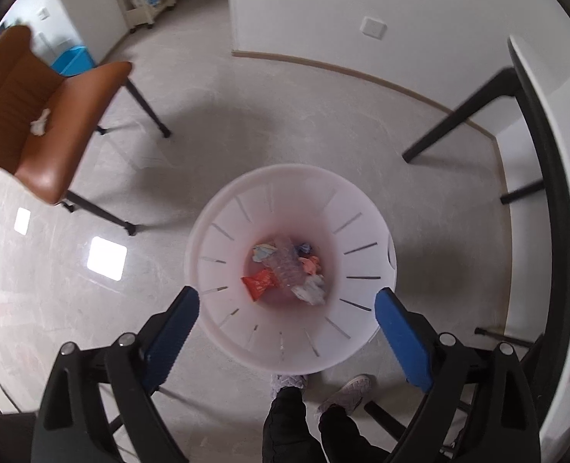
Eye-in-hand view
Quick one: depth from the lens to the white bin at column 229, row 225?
0.345 metres
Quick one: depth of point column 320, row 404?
0.710 metres
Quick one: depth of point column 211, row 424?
0.667 metres
